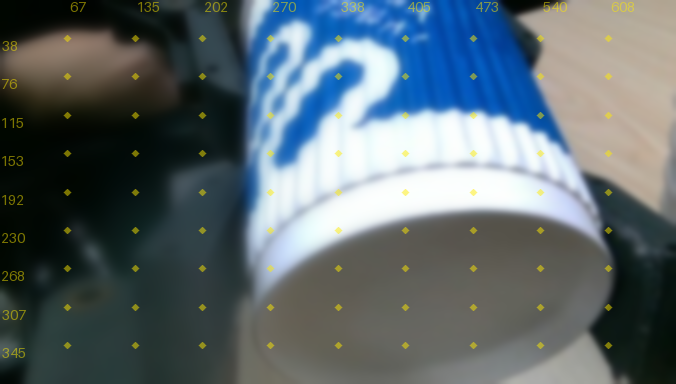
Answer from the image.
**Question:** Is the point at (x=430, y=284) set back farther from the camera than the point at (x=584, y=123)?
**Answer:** No

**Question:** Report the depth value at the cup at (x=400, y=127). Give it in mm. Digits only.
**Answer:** 57

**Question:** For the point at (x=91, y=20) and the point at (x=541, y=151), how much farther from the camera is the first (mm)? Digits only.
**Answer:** 1042

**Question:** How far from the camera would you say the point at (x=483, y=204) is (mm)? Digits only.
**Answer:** 52

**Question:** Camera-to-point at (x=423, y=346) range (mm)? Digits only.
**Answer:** 76

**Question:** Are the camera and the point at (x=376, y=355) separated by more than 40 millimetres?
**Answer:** Yes

